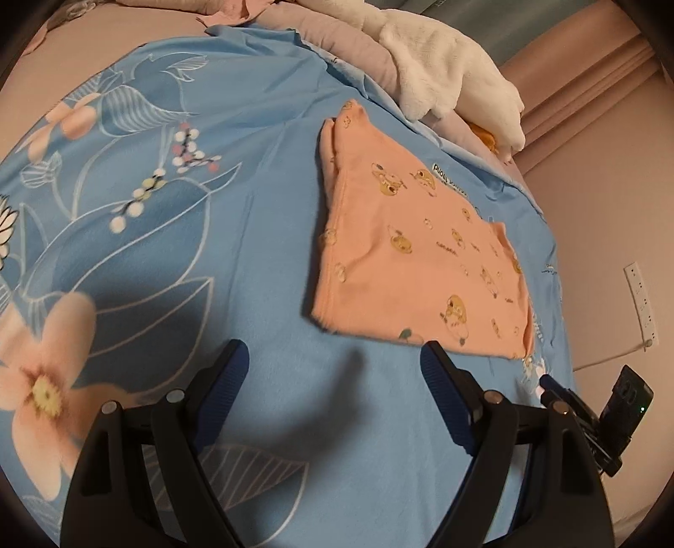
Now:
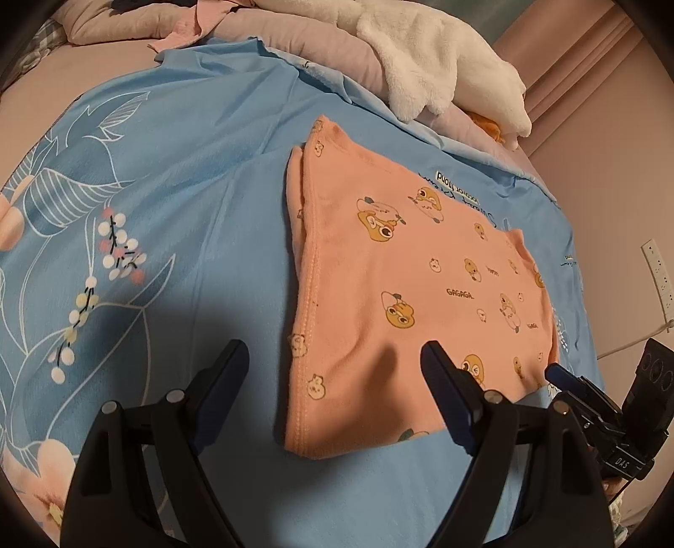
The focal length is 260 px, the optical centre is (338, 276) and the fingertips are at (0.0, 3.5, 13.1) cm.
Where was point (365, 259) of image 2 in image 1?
[378, 201]
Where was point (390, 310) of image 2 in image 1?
[394, 239]
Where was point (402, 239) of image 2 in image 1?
[403, 198]
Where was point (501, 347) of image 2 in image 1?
[481, 304]
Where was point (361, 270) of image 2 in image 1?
[374, 206]
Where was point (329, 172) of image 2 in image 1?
[354, 138]
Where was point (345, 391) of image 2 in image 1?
[360, 281]
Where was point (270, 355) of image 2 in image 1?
[304, 248]
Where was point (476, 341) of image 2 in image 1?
[459, 287]
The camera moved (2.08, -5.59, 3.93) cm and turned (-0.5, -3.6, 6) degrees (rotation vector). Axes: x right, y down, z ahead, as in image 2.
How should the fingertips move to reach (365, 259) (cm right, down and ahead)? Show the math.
Match in image 1: (378, 201)
Lens distortion: small
With the camera's turn undone = (378, 201) rotated by (0.5, 3.6, -6) degrees = (387, 193)
Parallax in y = 193 − 259 = -66 px
Pixels from centre = 193 − 276 = -83 px
Depth = (focal length × move down − pixels from centre × move ahead) / parallax = (260 × (-5.59) − (-83) × 3.93) / (-66) = (-1453.4 − (-326.19)) / (-66) = -1127.21 / (-66) = 17.1 cm
Right of the camera = (x − centre x) × depth / focal length = (365 − 338) × 17.1 / 260 = 1.8 cm
Down from the camera = (y − centre y) × depth / focal length = (259 − 276) × 17.1 / 260 = -1.1 cm
From the fingertips = (right, down, depth) − fingertips = (1.8, -1.1, 17.1) − (0.0, 3.5, 13.1) = (1.8, -4.6, 4.0) cm
If I closed now, would that point be between the fingertips? no
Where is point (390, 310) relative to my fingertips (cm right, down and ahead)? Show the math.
Match in image 1: (394, 239)
Lens distortion: small
With the camera's turn undone = (394, 239) rotated by (0.5, 3.6, -6) degrees = (407, 229)
Parallax in y = 229 − 310 = -81 px
Pixels from centre = 229 − 276 = -47 px
Depth = (focal length × move down − pixels from centre × move ahead) / parallax = (260 × (-5.59) − (-47) × 3.93) / (-81) = (-1453.4 − (-184.71)) / (-81) = -1268.69 / (-81) = 15.7 cm
Right of the camera = (x − centre x) × depth / focal length = (390 − 338) × 15.7 / 260 = 3.1 cm
Down from the camera = (y − centre y) × depth / focal length = (310 − 276) × 15.7 / 260 = 2.1 cm
From the fingertips = (right, down, depth) − fingertips = (3.1, 2.1, 15.7) − (0.0, 3.5, 13.1) = (3.1, -1.4, 2.6) cm
If I closed now, would that point be between the fingertips? no
